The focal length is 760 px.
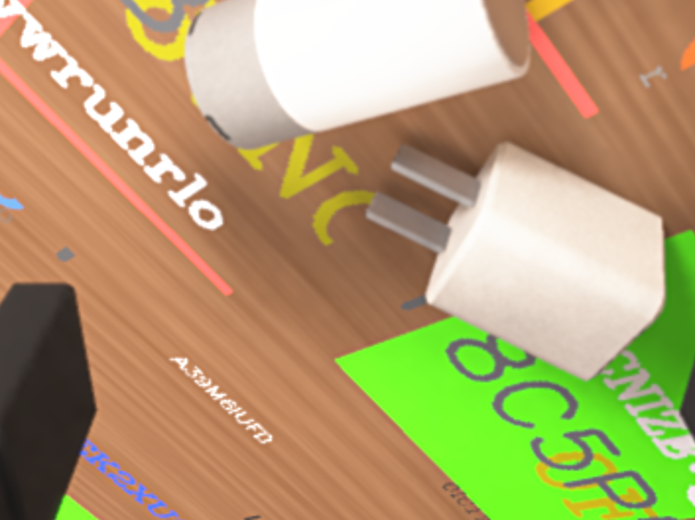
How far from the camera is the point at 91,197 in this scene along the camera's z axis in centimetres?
18.5

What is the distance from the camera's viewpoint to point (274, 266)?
18.2 cm

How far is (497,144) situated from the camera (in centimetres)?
14.2

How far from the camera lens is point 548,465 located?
200 mm

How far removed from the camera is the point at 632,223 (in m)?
0.13

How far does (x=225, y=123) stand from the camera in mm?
124

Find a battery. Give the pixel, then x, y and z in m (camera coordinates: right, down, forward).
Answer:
(363,32), at (0.002, -0.032, 0.107)

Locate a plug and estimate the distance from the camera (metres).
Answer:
(536, 257), 0.123 metres

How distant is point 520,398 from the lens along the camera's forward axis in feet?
0.61
